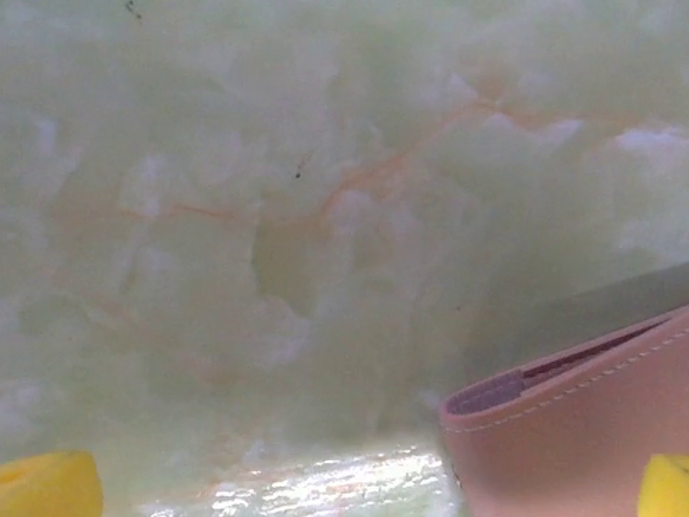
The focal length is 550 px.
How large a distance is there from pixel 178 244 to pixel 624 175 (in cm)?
9.7

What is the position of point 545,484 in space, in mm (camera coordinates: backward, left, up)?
(-108, -41, -46)

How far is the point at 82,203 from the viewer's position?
10.7cm

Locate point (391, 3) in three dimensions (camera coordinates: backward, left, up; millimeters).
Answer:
(-109, -9, 51)

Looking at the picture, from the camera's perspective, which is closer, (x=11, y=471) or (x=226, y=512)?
(x=11, y=471)

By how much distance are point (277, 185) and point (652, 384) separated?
3.46 inches

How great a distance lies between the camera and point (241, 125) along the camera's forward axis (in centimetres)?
10.9

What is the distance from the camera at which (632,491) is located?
0.11 m

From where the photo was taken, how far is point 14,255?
0.11 metres

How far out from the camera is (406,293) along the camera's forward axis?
11.6 cm

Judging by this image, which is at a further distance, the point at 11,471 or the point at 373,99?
the point at 373,99

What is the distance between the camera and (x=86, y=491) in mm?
89

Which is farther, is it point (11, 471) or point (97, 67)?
point (97, 67)

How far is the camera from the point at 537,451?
10.7cm

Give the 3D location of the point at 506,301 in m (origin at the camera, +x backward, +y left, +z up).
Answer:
(-0.118, -0.036, -0.009)

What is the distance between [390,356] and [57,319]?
67 millimetres

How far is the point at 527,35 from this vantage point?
11.3 cm

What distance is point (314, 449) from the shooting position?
0.382 ft

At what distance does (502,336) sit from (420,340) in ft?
0.06

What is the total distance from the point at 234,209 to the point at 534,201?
0.06m
